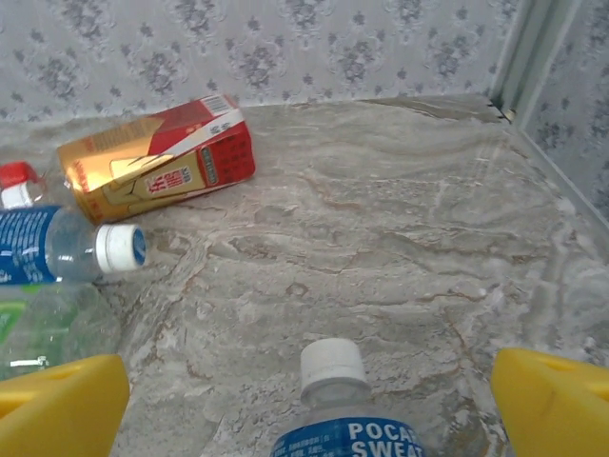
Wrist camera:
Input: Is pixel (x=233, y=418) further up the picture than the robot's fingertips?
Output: no
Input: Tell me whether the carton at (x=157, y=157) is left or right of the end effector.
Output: left
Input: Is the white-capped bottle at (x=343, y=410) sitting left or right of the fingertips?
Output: right
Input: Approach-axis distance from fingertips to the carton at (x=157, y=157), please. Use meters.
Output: 0.200 m
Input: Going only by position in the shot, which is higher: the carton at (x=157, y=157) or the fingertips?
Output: the carton at (x=157, y=157)
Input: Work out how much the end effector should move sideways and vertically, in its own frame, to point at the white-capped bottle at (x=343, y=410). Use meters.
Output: 0.013 m to the right / 0.052 m down
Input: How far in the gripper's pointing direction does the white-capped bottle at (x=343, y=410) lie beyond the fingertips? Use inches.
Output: 1.2 in
